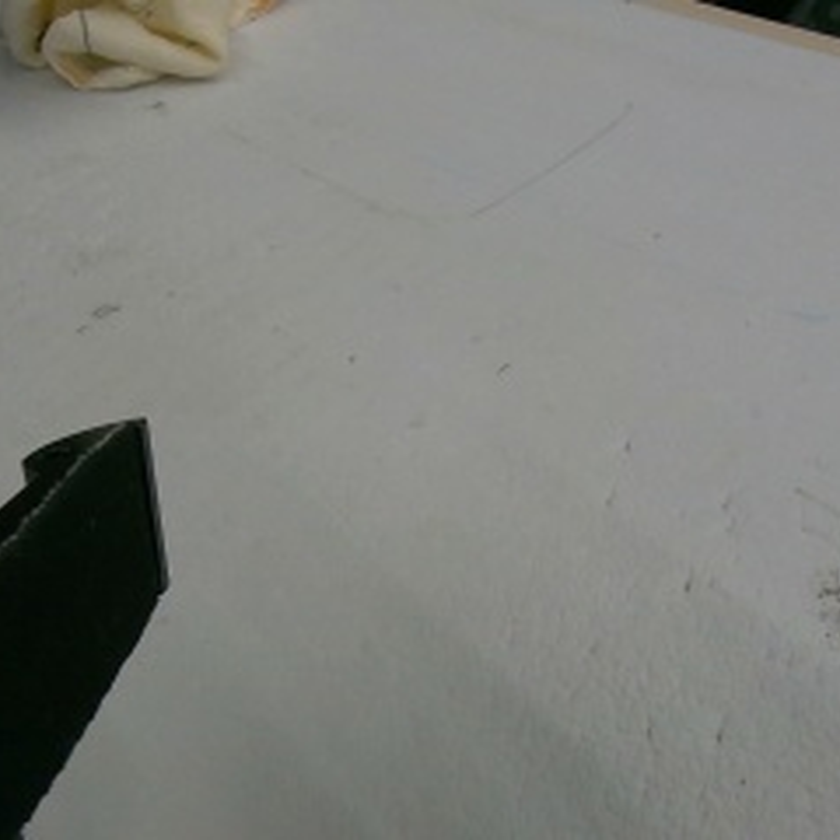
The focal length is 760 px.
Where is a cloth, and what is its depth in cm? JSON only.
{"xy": [110, 43], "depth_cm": 33.3}
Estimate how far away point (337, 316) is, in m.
0.237
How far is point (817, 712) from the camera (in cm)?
15.1
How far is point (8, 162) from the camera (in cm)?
30.5
